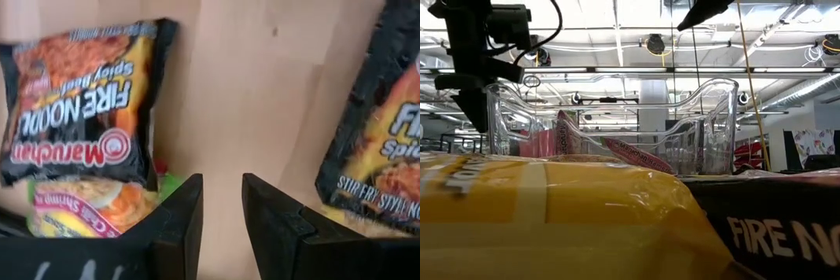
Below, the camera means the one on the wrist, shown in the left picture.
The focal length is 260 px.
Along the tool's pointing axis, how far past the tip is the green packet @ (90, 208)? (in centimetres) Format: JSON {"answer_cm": 7.4}
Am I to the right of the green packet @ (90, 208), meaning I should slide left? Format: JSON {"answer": true}
